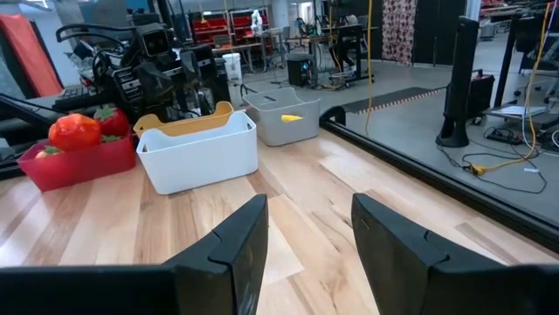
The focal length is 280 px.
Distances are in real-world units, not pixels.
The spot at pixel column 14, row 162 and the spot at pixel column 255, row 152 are 58.4 centimeters apart.
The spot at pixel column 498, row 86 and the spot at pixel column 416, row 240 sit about 366.4 centimeters from each other.
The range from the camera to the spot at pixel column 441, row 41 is 526.2 centimeters.
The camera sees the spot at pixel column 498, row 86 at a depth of 290.0 centimeters.
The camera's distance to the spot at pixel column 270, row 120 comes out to 57.7 centimeters.
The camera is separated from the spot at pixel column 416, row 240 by 6.9 centimeters.
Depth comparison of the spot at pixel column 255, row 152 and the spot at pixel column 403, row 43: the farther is the spot at pixel column 403, row 43.
